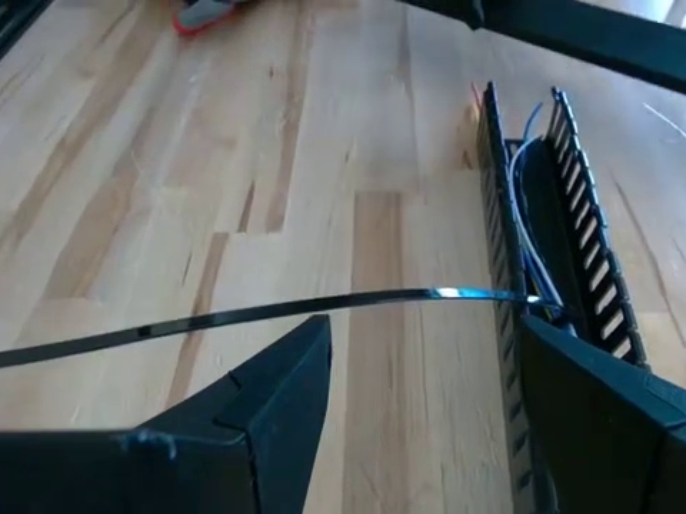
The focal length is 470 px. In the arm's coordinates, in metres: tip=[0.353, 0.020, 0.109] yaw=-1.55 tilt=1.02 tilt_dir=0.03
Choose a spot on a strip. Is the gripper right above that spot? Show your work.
Strip: pixel (26, 356)
Going straight down, the gripper lands at: (411, 468)
Error right in the image ≈ -0.198 m
Error up in the image ≈ 0.053 m
Image right, in the arm's axes = (cos(yaw), sin(yaw)) = (cos(-1.55), sin(-1.55)) = (0.021, -1.000)
Image up, in the arm's axes = (-sin(yaw), cos(yaw)) = (1.000, 0.021)
Move = error right * image right + error up * image up = -0.198 * (0.021, -1.000) + 0.053 * (1.000, 0.021) = (0.049, 0.199) m
New position = tip + move = (0.353, 0.020) + (0.049, 0.199) = (0.402, 0.219) m
Length of the move = sqrt(0.049^2 + 0.199^2) = 0.205 m
Lined up (within 0.02 m)? 0.205 >= 0.02, so no
